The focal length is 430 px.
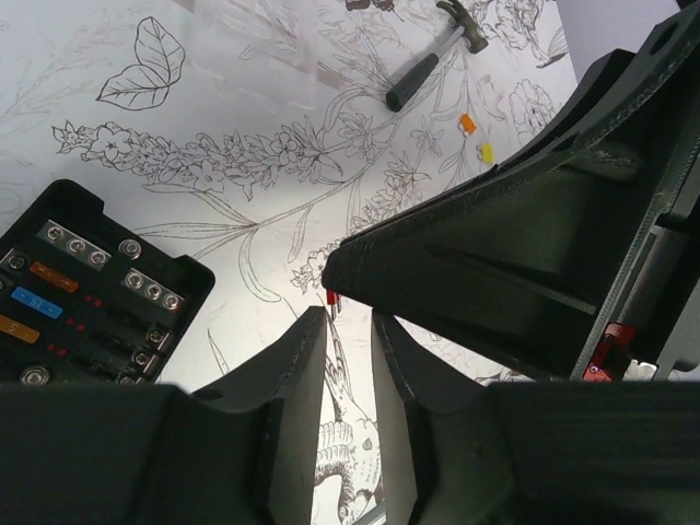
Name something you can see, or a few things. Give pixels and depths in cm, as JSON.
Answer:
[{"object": "fuse box", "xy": [88, 296], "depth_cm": 19.5}, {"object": "small hammer", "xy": [438, 55], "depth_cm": 39.8}]

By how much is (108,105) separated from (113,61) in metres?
0.027

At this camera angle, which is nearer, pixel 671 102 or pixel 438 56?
pixel 671 102

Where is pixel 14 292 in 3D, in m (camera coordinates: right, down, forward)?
(-0.138, 0.012, 0.174)

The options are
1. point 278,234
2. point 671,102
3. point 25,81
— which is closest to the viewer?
point 671,102

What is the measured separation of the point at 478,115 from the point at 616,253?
36.6 centimetres

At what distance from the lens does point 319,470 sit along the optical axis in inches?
11.01

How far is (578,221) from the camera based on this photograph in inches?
4.74

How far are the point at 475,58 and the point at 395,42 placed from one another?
0.386 feet

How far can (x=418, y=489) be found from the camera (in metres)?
0.063

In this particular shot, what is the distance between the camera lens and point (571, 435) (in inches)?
1.24

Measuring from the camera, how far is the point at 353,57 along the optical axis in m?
0.349

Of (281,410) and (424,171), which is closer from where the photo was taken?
(281,410)

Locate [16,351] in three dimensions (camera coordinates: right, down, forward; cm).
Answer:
(-14.0, 3.7, 17.8)

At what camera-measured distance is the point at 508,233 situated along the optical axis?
0.125 metres

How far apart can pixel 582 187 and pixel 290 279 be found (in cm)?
20.1

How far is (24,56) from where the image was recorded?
0.216m

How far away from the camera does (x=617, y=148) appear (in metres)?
0.109
